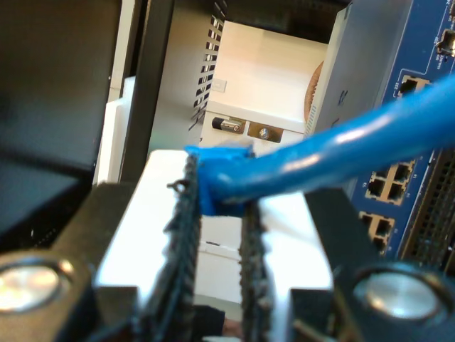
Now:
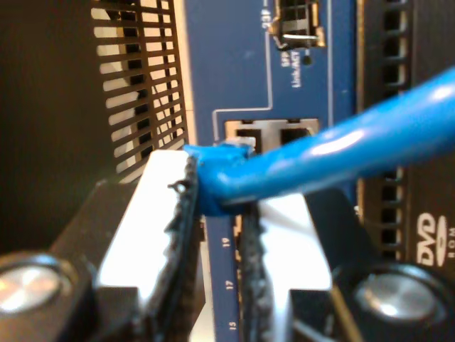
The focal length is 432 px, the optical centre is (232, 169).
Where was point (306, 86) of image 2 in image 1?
[441, 69]
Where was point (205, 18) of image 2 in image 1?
[414, 32]
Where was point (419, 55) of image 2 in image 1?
out of view
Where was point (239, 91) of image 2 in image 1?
[415, 64]
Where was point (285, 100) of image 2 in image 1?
[431, 72]
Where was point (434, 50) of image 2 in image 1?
out of view
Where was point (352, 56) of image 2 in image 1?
out of view
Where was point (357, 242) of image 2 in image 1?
on the gripper
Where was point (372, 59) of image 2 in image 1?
out of view
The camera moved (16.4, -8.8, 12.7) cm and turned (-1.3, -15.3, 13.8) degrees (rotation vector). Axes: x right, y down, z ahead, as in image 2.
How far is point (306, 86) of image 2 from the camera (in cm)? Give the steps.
Same point in image 1: (441, 69)
Lens distortion: small
Without the rotation = (441, 69) rotated by (1.3, 15.3, -13.8) degrees = (570, -33)
Parallax in x = 570 - 306 = 264 px
Pixels from centre = 570 - 232 = 338 px
Depth = (focal length * move right - pixels from centre * move ahead) / parallax = (432 * 16.4 - 338 * 12.7) / 264 = (7084.8 - 4292.6) / 264 = 2792.2 / 264 = 10.6 cm
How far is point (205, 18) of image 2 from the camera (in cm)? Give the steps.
Same point in image 1: (414, 32)
Lens distortion: small
Without the rotation = (414, 32) rotated by (1.3, 15.3, -13.8) degrees = (523, -63)
Parallax in x = 523 - 205 = 318 px
Pixels from centre = 523 - 232 = 291 px
Depth = (focal length * move right - pixels from centre * move ahead) / parallax = (432 * 16.4 - 291 * 12.7) / 318 = (7084.8 - 3695.7) / 318 = 3389.1 / 318 = 10.7 cm
